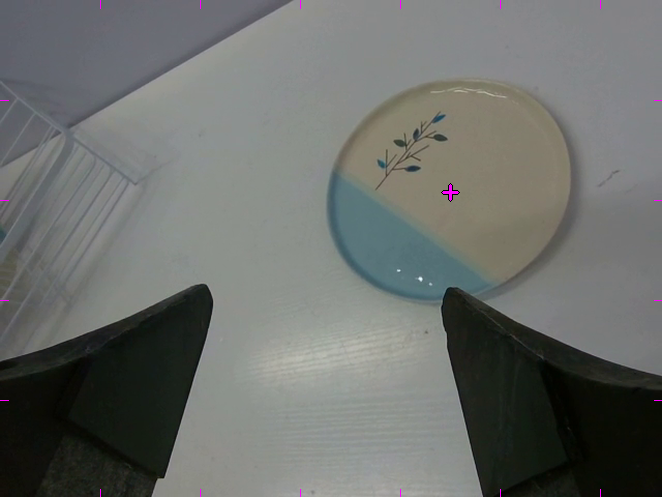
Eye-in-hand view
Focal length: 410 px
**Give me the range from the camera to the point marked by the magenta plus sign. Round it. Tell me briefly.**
Somewhere near 14in.

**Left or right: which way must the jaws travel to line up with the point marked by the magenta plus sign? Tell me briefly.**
Confirmed: right.

